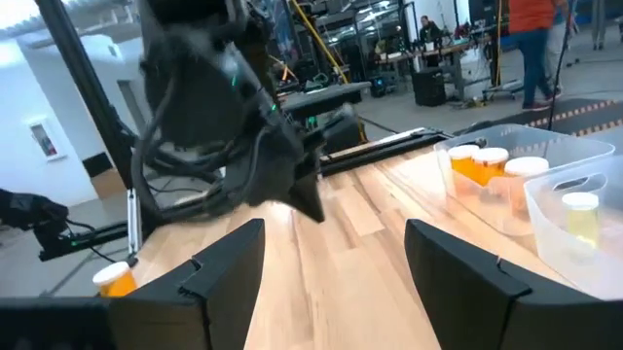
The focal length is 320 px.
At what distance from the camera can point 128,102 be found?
4.541 meters

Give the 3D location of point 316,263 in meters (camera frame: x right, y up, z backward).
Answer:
(0.009, -0.124, -0.442)

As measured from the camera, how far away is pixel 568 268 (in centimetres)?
30.0

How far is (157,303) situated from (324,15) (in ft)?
16.708

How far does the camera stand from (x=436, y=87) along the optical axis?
4388mm

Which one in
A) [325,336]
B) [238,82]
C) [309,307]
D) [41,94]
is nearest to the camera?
[238,82]

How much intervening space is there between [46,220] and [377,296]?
0.770 m

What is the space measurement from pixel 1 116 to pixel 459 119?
5639mm

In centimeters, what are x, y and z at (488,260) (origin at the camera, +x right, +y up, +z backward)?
(4.2, -2.0, -7.4)

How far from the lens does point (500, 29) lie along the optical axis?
12.469ft

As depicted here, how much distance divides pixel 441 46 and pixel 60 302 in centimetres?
493.0

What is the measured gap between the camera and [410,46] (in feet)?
15.240

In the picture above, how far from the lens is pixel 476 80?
4.233m

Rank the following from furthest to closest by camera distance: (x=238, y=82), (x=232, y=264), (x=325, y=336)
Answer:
(x=325, y=336) → (x=238, y=82) → (x=232, y=264)

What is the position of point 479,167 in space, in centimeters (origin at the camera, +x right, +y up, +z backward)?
(25.0, 1.3, -46.2)

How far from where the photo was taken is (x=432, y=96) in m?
4.434

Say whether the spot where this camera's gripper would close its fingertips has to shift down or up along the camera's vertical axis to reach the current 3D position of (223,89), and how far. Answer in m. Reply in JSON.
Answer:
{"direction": "up", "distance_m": 0.077}

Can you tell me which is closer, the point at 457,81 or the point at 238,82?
the point at 238,82

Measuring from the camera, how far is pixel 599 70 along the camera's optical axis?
407.1 cm

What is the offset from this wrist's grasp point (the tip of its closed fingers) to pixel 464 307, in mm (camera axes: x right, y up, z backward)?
(26, -12, 36)

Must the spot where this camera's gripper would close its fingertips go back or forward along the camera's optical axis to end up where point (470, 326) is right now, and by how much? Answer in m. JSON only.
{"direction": "back", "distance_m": 0.038}

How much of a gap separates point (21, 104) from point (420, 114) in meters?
5.165

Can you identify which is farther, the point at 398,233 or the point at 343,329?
the point at 398,233

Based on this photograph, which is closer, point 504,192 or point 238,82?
point 238,82

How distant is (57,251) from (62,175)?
4.474 meters

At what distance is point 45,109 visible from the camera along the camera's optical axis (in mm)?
4022

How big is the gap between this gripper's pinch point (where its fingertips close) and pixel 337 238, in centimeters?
39.2
